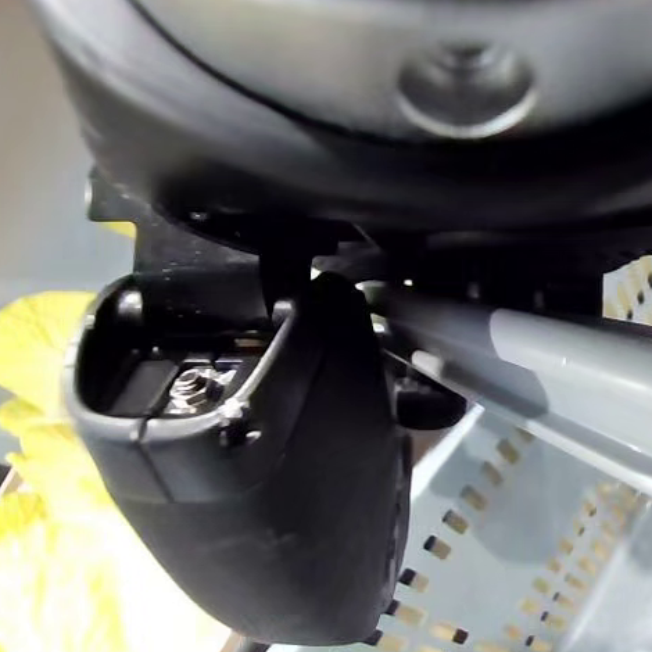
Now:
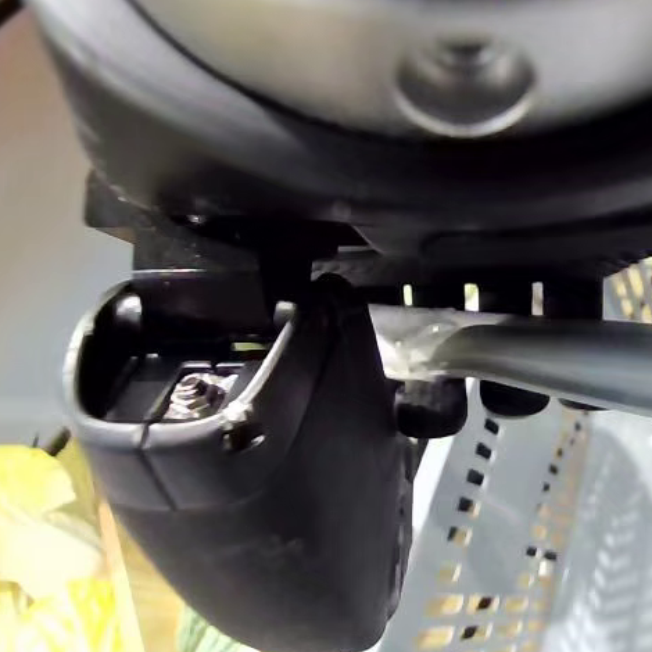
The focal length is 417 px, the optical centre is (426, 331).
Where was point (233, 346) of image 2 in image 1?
moved
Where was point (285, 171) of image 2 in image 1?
on the gripper
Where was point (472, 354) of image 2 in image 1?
moved
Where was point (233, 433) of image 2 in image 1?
on the gripper
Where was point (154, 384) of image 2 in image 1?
on the gripper
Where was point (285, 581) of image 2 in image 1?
on the gripper
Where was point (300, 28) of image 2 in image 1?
moved
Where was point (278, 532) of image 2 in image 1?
on the gripper
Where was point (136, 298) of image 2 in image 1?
on the gripper
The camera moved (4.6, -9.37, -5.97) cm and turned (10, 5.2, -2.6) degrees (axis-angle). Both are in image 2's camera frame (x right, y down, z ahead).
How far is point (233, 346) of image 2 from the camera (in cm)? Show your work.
Same point in image 1: it moved, so can't triangulate
Depth by eye ≈ 7.1 cm
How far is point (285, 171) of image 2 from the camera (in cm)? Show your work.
Same point in image 1: it moves with the camera, so can't triangulate
Depth by eye ≈ 5.1 cm
